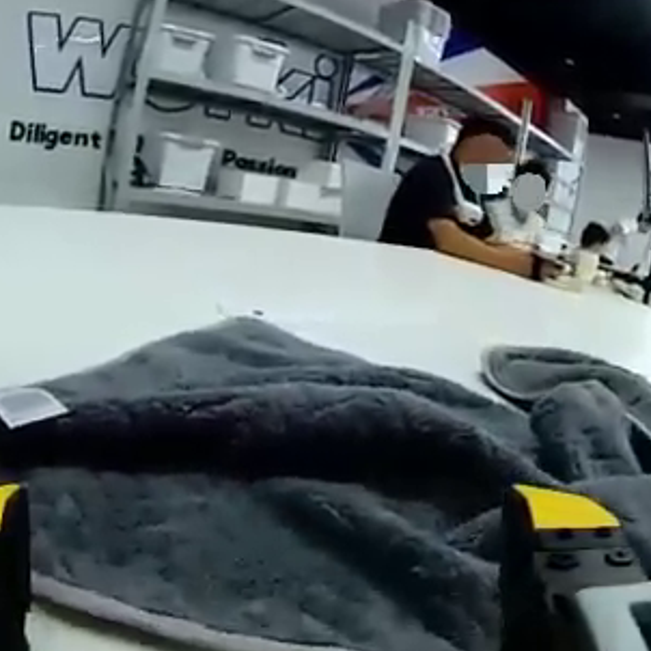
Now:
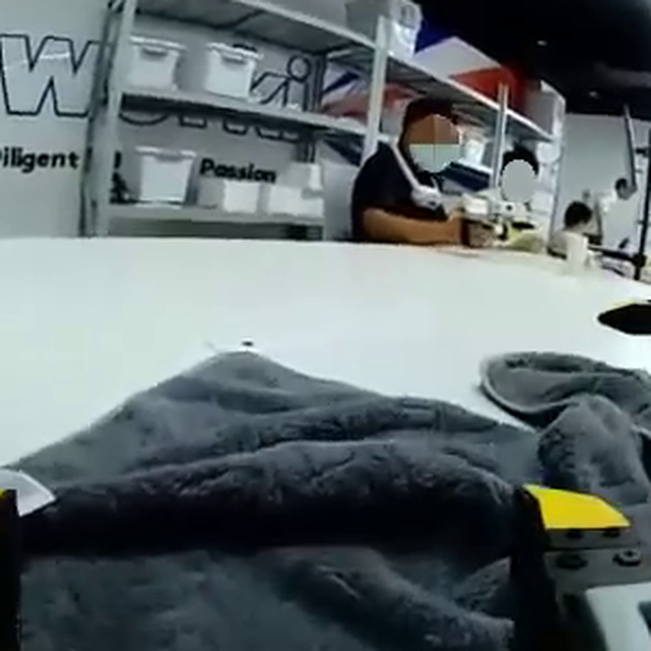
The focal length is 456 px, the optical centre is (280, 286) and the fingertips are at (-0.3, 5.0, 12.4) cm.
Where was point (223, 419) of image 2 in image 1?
[230, 368]
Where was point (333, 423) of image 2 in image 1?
[335, 380]
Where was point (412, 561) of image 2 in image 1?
[405, 502]
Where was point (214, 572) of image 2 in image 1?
[213, 496]
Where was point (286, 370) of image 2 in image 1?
[293, 337]
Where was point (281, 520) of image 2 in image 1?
[281, 451]
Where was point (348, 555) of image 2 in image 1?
[342, 490]
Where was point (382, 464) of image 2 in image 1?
[382, 407]
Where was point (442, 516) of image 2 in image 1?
[436, 467]
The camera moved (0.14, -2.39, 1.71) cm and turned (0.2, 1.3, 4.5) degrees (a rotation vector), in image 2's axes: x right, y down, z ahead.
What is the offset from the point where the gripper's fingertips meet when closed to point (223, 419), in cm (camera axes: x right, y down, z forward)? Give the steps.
Same point in image 1: (230, 368)
Lens distortion: too large to triangulate
Estimated depth ≈ 26.5 cm
Right of the camera ≈ -3.5 cm
Down from the camera ≈ 8.0 cm
Offset = (right, down, depth) - fingertips = (-3.5, 8.0, 26.5) - (-0.3, 5.0, 12.4) = (-3.2, 3.0, 14.1) cm
Is that point where the fingertips would close? no
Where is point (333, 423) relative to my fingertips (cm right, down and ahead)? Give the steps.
Same point in image 1: (335, 380)
Lens distortion: too large to triangulate
Estimated depth ≈ 25.7 cm
Right of the camera ≈ 3.1 cm
Down from the camera ≈ 8.0 cm
Offset = (right, down, depth) - fingertips = (3.1, 8.0, 25.7) - (-0.3, 5.0, 12.4) = (3.4, 3.0, 13.3) cm
Is that point where the fingertips would close? no
